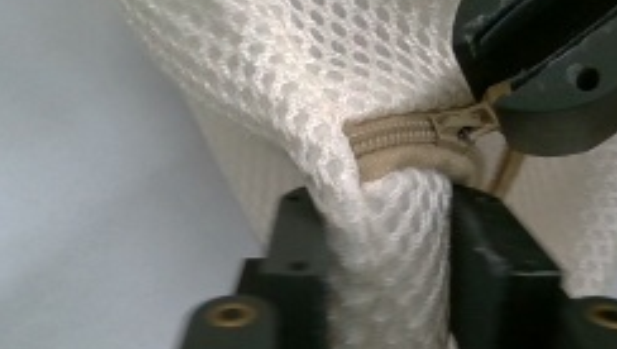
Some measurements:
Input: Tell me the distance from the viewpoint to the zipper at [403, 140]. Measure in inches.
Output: Roughly 3.4 in from the viewpoint.
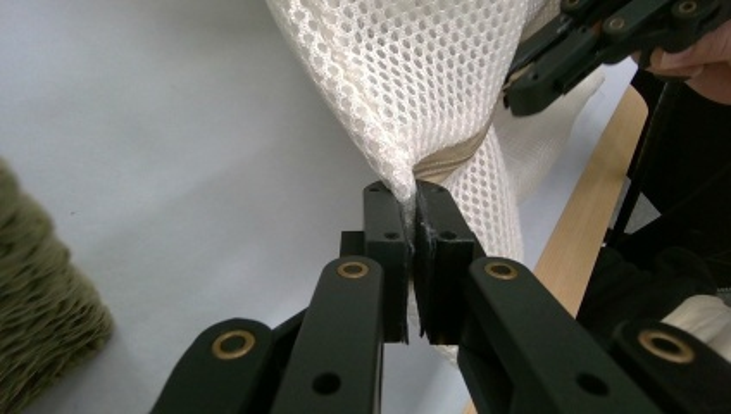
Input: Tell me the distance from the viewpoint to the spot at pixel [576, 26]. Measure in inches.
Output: Roughly 7.0 in from the viewpoint.
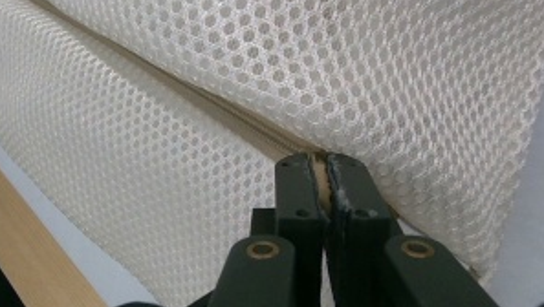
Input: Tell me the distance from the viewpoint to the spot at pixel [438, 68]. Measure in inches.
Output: Roughly 5.1 in from the viewpoint.
